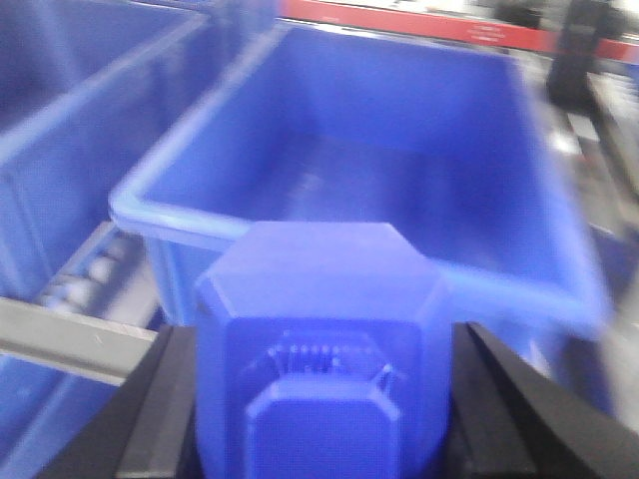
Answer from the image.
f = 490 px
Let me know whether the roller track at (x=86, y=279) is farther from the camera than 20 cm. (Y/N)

Y

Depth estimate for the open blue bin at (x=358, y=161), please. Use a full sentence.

As far as I can tell, the open blue bin at (x=358, y=161) is 73.8 cm from the camera.

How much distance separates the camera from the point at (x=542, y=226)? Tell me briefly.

The point at (x=542, y=226) sits 40.8 cm from the camera.

